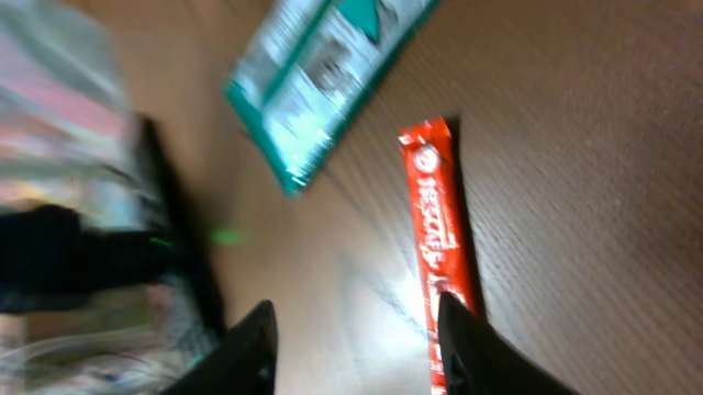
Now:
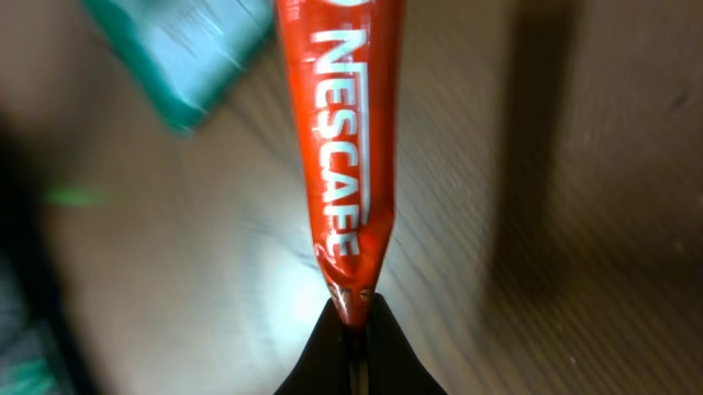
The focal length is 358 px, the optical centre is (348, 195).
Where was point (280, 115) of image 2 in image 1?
[361, 180]
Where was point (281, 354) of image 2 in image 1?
[371, 370]
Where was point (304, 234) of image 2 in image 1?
[384, 276]
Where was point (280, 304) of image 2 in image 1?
[368, 331]
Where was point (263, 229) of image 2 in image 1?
[353, 270]
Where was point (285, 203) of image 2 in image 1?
[366, 248]
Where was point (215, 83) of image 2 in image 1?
[314, 158]
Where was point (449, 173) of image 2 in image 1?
[496, 229]
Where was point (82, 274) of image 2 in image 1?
[235, 296]
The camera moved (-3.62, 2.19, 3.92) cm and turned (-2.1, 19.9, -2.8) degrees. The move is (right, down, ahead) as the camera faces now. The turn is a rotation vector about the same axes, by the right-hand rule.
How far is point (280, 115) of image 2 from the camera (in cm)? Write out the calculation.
Match in image 1: (361, 180)
Lens distortion: small
Corrected for the turn = (361, 180) rotated by (2.1, -19.9, 2.8) degrees = (234, 163)
Disparity in y = 163 - 115 = 48 px
Pixels from centre = 163 - 195 = -32 px
Depth = (focal length * move down - pixels from centre * move ahead) / disparity = (358 * 2.19 - (-32) * 3.92) / 48 = (784.02 - (-125.44)) / 48 = 909.46 / 48 = 18.9 cm
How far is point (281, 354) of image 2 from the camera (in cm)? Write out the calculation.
Match in image 1: (371, 370)
Lens distortion: small
Corrected for the turn = (371, 370) rotated by (2.1, -19.9, 2.8) degrees = (236, 359)
Disparity in x = 236 - 281 = -45 px
Pixels from centre = 236 - 348 = -112 px
Depth = (focal length * move right - pixels from centre * move ahead) / disparity = (358 * (-3.62) - (-112) * 3.92) / (-45) = (-1295.96 - (-439.04)) / (-45) = -856.92 / (-45) = 19.0 cm
